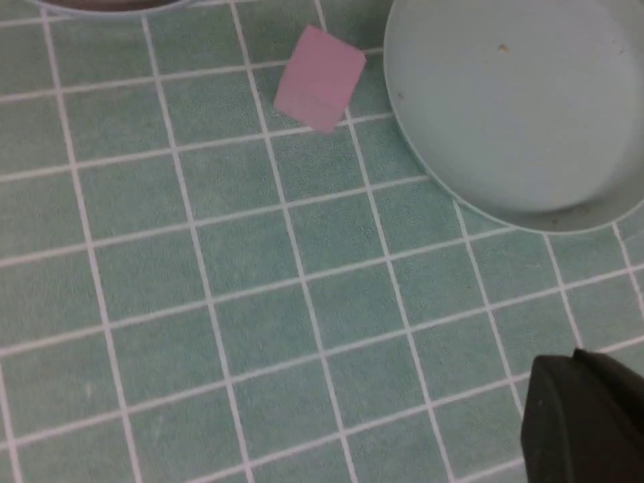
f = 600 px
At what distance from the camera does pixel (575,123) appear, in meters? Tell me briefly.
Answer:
0.369 m.
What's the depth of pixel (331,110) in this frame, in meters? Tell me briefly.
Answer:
Somewhere near 0.306 m.
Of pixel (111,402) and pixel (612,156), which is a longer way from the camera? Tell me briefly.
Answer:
The farther one is pixel (612,156).
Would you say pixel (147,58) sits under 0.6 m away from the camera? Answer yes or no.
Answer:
yes
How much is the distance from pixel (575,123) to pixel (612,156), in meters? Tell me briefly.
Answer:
Roughly 0.030 m in a straight line.
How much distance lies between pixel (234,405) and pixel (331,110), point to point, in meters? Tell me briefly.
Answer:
Best guess: 0.153 m.
